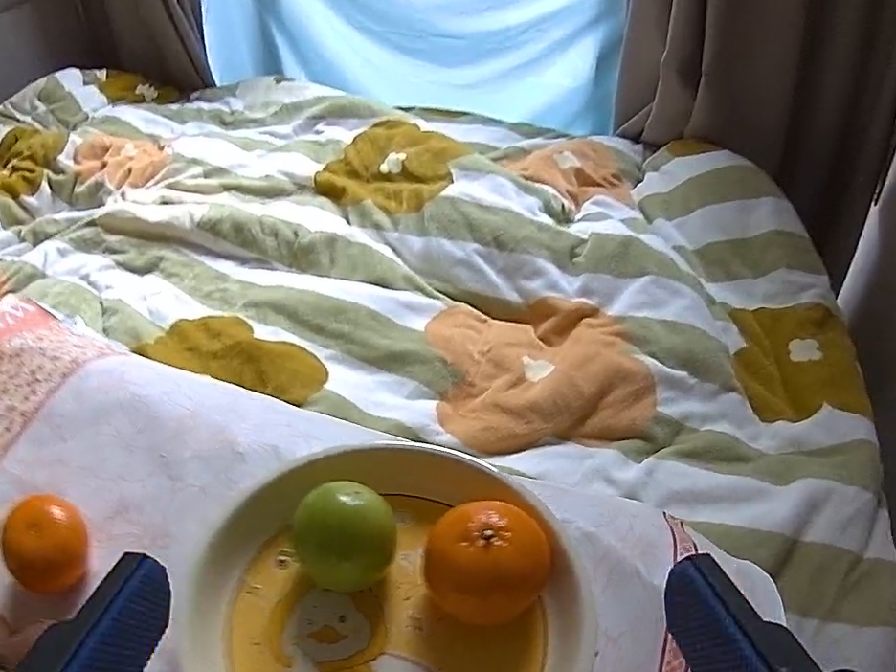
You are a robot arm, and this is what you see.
If the small orange fruit at (486,551) is towed to the right on screen, is it being pulled toward the green apple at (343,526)?
(1) yes
(2) no
(2)
If the small orange fruit at (486,551) were shoved straight away from the green apple, which way would it slide in the camera's view, left or right?
(1) left
(2) right
(2)
